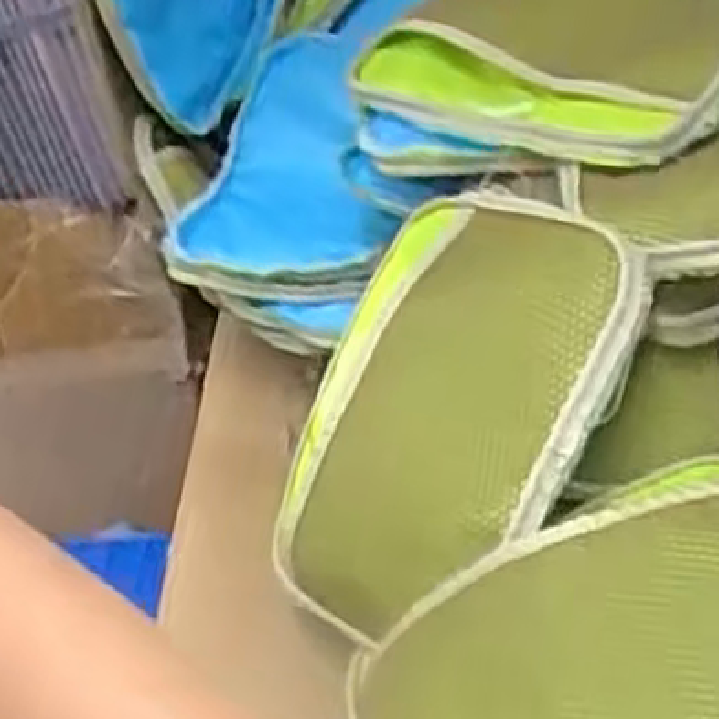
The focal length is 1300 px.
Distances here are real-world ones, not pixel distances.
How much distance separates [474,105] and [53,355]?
572mm

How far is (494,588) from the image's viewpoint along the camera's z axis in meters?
0.492

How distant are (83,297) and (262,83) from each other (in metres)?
0.301

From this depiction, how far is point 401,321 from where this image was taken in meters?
0.564

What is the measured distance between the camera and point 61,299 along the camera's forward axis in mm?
1031

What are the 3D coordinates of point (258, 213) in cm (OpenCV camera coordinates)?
(-5.5, -8.0, 71.7)

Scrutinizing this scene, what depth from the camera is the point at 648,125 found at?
55.0 centimetres

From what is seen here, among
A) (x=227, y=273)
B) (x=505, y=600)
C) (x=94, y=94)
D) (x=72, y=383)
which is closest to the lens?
(x=505, y=600)

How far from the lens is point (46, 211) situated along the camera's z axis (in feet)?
3.278

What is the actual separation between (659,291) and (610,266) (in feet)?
0.133

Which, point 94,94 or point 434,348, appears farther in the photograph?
point 94,94

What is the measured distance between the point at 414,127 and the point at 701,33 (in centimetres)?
13.8

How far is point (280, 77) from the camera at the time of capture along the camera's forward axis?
0.780m

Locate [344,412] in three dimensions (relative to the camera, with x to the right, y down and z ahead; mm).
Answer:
(-6, 23, 560)

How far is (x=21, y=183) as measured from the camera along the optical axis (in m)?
0.992

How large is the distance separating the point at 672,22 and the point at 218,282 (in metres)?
0.259

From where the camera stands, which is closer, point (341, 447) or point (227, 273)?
point (341, 447)

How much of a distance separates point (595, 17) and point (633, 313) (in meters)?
0.176

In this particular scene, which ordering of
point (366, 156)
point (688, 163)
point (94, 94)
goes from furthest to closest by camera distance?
point (94, 94) > point (366, 156) > point (688, 163)

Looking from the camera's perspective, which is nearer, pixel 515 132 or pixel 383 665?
pixel 383 665

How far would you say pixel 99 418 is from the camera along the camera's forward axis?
3.524 feet

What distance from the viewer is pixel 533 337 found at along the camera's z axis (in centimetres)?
51.6

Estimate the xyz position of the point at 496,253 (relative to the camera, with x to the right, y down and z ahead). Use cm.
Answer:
(5.9, -4.5, 55.1)
